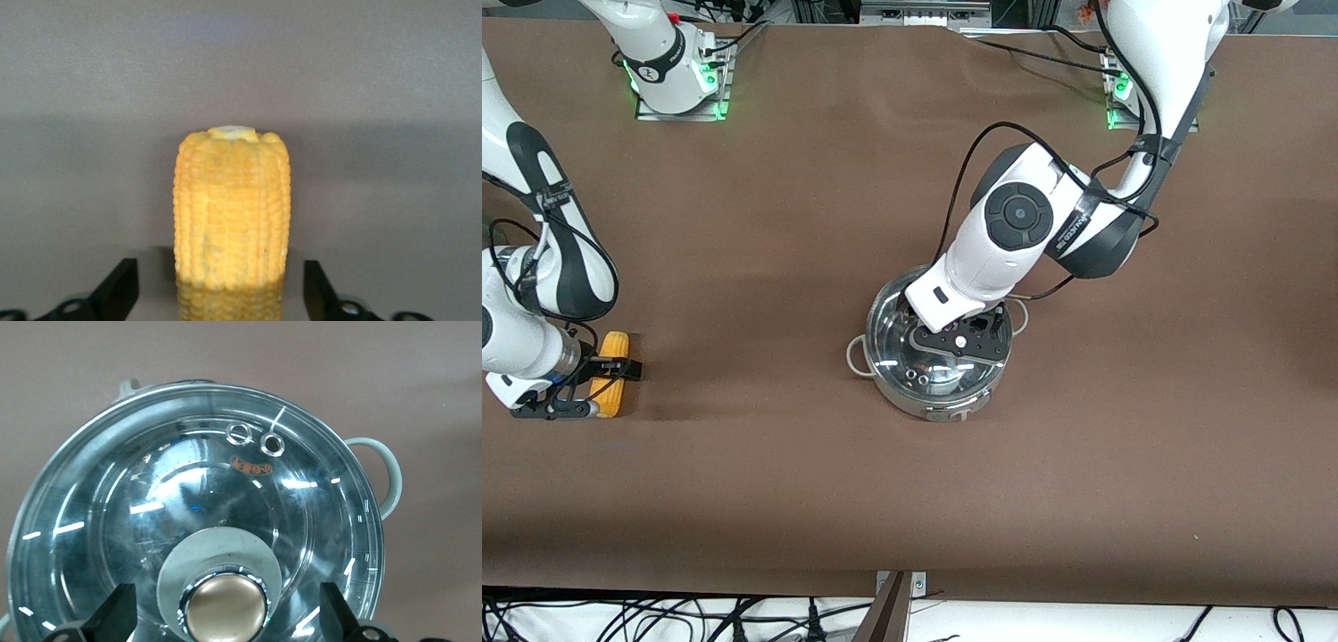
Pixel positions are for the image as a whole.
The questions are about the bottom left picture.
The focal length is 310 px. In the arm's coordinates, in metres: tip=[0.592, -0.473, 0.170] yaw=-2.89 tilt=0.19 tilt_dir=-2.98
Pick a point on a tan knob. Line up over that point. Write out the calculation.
Tan knob: pixel (227, 609)
Spot straight below the gripper: (228, 589)
Offset right in the picture ~ -0.002 m
Offset up in the picture ~ -0.006 m
Picture right, in the arm's axes = (cos(yaw), sin(yaw)) = (cos(-2.89), sin(-2.89)) = (-0.969, -0.249)
Picture up, in the arm's axes = (-sin(yaw), cos(yaw)) = (0.249, -0.969)
Move = offset right * picture right + offset up * picture up = -0.002 * (-0.969, -0.249) + (-0.006) * (0.249, -0.969) = (0.000, 0.006) m
Target = tip + move = (0.592, -0.473) + (0.000, 0.006) = (0.592, -0.467) m
Length of the move = sqrt(0.000**2 + 0.006**2) = 0.006 m
Lined up before the move (within 0.02 m)? 0.006 < 0.02, so yes
